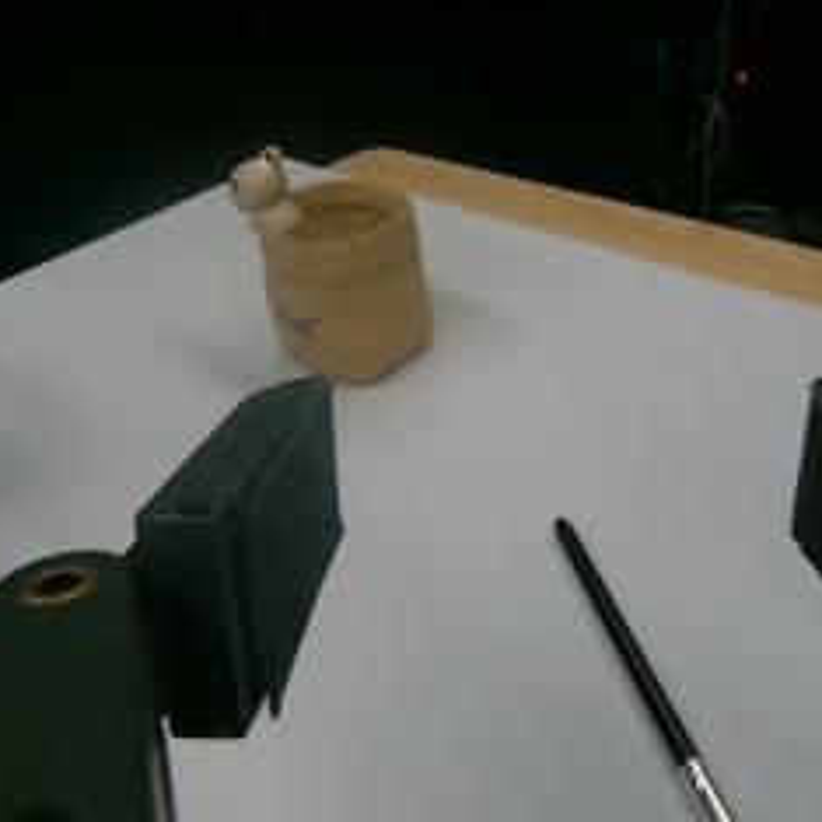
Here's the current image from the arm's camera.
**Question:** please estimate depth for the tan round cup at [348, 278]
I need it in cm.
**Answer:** 33 cm

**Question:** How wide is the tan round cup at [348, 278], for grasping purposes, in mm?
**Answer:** 76 mm

